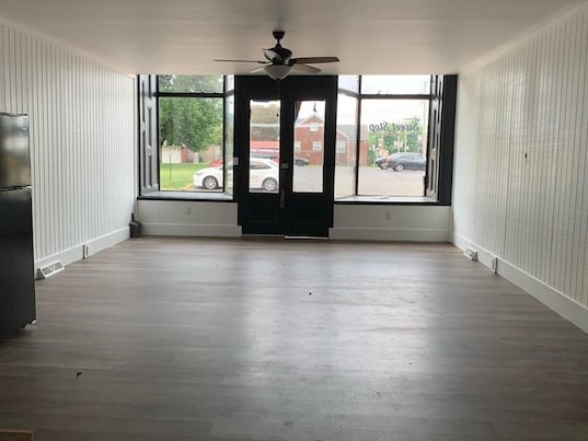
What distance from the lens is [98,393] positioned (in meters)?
2.87

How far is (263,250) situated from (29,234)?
12.5 feet

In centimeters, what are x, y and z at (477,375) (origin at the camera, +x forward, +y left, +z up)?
(322, -117, -99)

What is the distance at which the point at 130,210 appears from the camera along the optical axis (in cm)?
810

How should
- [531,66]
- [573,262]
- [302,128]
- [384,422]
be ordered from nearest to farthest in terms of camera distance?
1. [384,422]
2. [573,262]
3. [531,66]
4. [302,128]

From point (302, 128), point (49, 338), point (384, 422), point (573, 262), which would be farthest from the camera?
point (302, 128)

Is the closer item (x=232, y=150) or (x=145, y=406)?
(x=145, y=406)

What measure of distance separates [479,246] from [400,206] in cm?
167

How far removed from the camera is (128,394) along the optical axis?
2869 millimetres

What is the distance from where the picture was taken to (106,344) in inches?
142

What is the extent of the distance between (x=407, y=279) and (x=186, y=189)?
4554mm

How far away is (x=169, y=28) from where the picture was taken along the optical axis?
4920 mm

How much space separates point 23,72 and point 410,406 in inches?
189

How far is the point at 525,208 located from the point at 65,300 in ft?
15.5

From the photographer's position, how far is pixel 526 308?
15.4 feet

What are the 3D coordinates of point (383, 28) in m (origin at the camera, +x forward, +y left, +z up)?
(4.91, -0.89, 1.91)

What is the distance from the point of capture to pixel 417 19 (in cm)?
454

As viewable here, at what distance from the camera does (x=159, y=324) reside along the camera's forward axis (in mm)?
4025

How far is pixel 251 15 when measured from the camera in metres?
4.44

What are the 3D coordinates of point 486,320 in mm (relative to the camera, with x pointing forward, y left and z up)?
(4331, -1652, -853)

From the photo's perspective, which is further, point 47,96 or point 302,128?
point 302,128

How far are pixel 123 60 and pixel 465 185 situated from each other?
523cm

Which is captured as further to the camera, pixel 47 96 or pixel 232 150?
pixel 232 150
